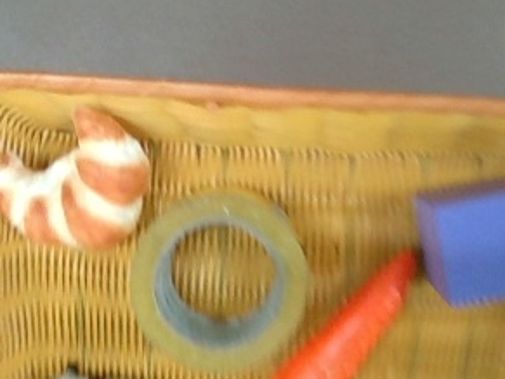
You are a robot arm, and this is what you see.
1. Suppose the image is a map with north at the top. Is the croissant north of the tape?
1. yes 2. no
1. yes
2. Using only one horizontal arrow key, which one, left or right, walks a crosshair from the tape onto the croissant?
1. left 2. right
1. left
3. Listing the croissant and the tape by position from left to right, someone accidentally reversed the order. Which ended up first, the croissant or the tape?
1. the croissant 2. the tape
2. the tape
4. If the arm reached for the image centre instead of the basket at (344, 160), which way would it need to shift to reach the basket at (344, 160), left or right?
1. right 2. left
1. right
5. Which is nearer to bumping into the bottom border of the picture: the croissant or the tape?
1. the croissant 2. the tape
2. the tape
